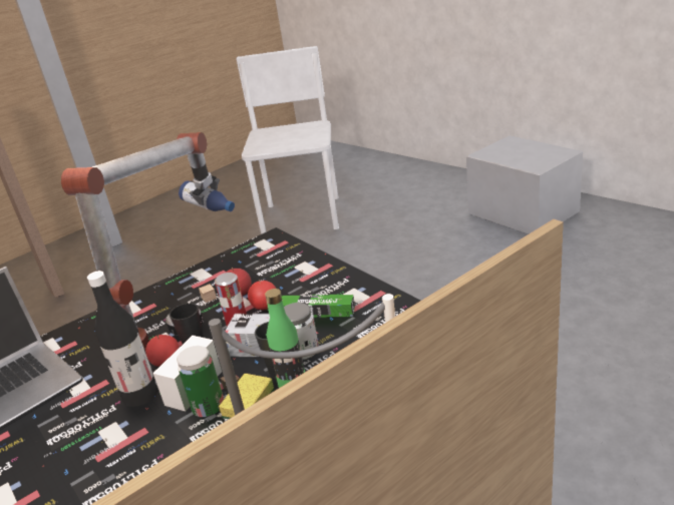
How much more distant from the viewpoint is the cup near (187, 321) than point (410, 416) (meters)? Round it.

0.4 metres

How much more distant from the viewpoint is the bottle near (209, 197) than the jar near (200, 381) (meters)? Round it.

0.6 metres

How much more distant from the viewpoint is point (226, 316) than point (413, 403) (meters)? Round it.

0.5 metres

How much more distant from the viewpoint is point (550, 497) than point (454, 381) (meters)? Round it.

0.4 metres

